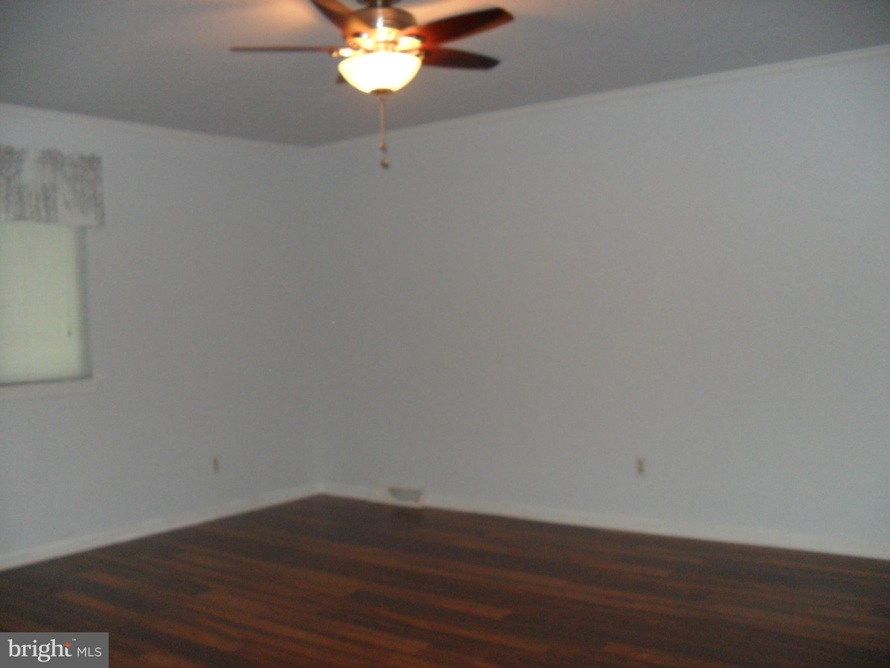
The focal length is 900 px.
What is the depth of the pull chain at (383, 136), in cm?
316.3
